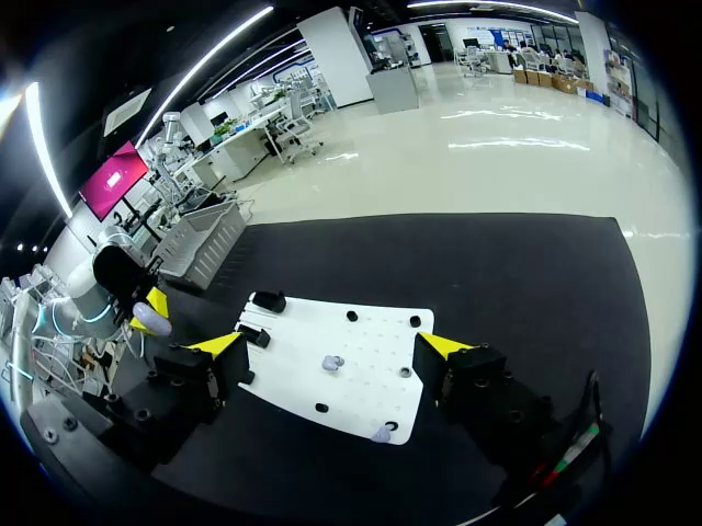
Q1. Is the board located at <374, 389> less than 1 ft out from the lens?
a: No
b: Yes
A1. b: Yes

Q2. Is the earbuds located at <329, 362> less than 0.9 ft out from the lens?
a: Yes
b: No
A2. a: Yes

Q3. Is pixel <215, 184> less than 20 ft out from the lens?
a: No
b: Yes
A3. b: Yes

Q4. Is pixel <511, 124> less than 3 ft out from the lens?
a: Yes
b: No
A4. b: No

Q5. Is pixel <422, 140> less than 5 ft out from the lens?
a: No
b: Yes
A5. a: No

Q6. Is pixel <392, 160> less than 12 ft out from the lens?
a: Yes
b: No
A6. a: Yes

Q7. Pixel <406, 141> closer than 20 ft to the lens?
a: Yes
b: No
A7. a: Yes

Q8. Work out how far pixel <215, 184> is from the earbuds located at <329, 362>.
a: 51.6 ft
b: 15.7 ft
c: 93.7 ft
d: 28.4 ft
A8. b: 15.7 ft

